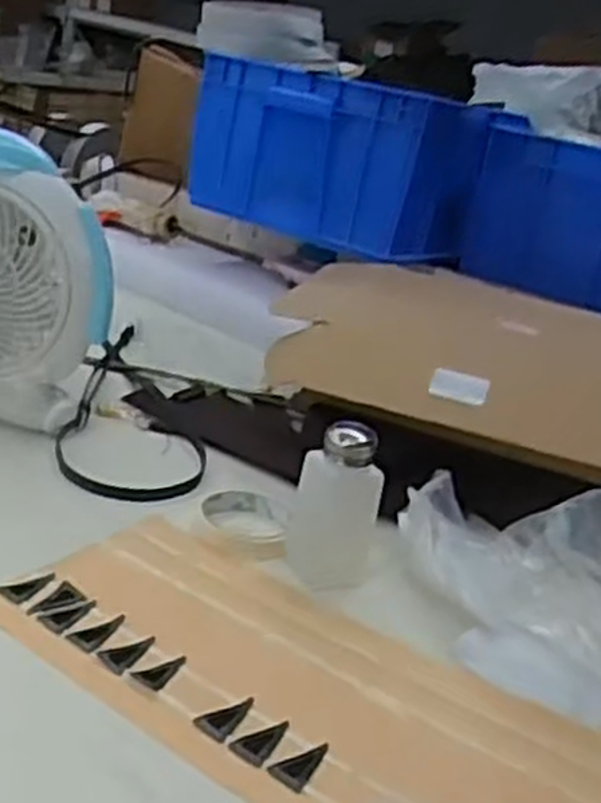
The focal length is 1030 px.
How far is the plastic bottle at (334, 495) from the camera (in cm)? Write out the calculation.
Opposite edges: (351, 421), (317, 590)
True size: about 13.7 cm
Size in pixels = sqrt((351 - 317)^2 + (590 - 421)^2) = 172 px
Depth = focal length * true size / size in pixels = 1030 * 13.7 / 172 = 82.0 cm
